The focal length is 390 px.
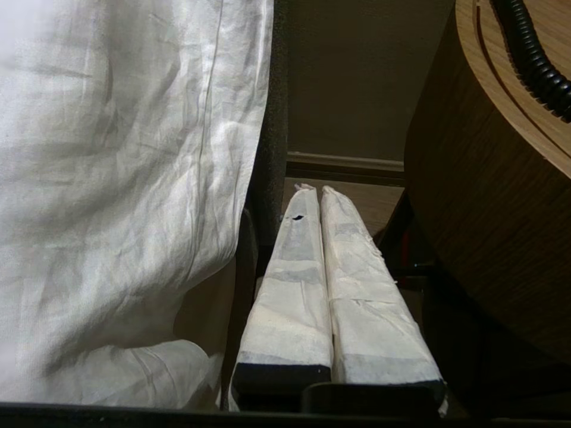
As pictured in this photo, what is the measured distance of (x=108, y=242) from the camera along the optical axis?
16.9 cm

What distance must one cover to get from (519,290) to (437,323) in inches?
19.78

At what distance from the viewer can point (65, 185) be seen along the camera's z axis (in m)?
0.15

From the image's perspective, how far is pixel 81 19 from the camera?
6.31 inches

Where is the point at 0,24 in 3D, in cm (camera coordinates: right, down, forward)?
(-11.0, -7.3, 14.7)

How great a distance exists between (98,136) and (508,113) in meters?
0.22

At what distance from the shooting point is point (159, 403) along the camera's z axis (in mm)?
189

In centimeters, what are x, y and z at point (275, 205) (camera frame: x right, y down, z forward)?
(-1.4, -1.2, 56.1)

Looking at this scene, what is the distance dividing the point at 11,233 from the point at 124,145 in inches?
2.48

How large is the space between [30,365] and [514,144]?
0.844 feet

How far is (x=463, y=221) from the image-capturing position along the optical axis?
11.50 inches

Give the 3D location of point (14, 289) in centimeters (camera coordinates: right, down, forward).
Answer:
(-9.6, 2.7, 13.5)

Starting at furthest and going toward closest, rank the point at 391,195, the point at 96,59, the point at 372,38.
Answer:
1. the point at 391,195
2. the point at 372,38
3. the point at 96,59

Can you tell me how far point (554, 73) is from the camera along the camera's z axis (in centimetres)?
23.1

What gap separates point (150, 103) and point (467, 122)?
200 millimetres

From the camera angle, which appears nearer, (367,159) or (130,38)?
(130,38)

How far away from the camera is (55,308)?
0.14 metres

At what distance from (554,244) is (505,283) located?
0.203 feet

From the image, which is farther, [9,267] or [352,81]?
[352,81]

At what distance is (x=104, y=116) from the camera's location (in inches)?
6.68

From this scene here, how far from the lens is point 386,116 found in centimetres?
75.3

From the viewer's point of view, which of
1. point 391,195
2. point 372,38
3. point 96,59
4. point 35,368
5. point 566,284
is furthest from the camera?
point 391,195
